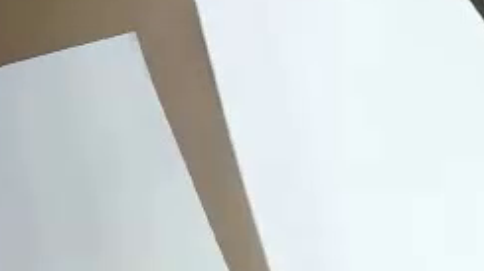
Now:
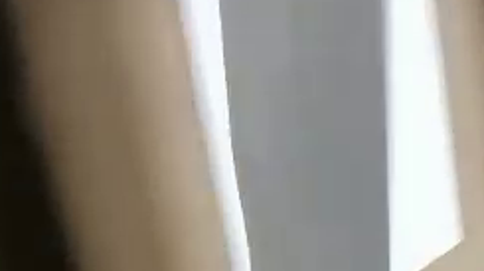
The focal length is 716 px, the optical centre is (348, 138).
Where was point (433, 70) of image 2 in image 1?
[224, 267]
